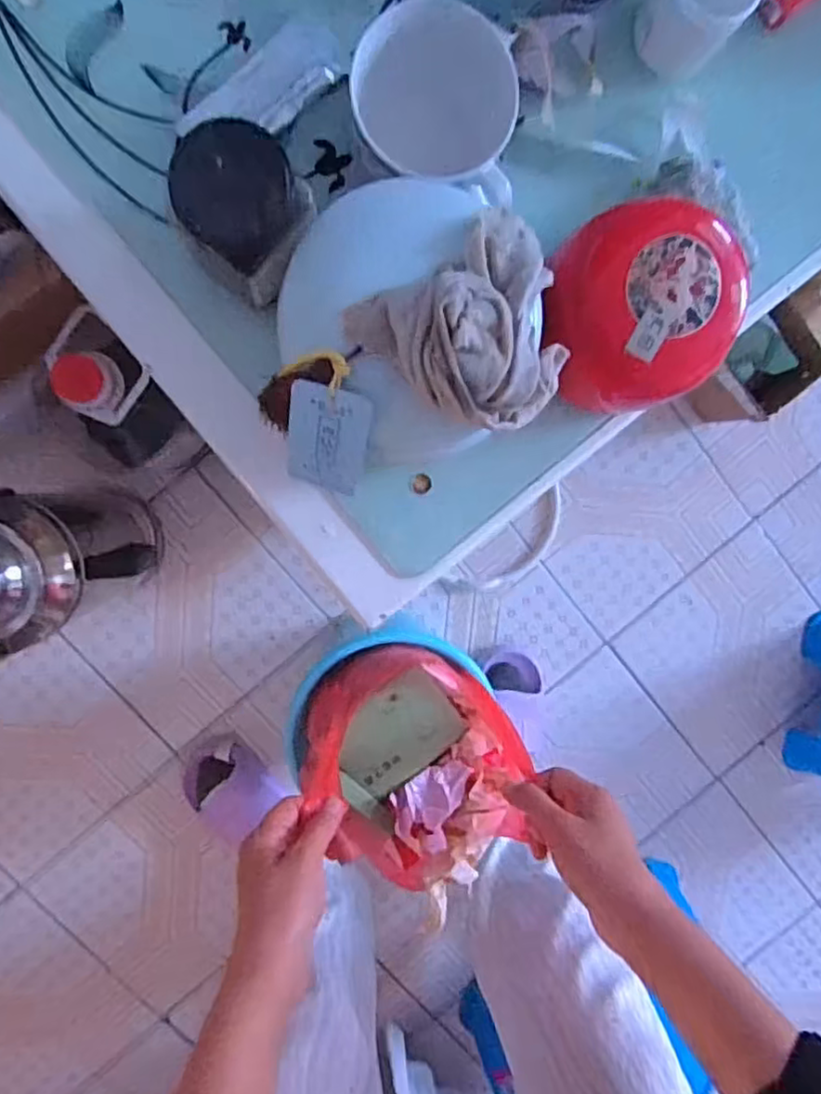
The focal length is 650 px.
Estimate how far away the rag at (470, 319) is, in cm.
38.1
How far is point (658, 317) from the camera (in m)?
0.408
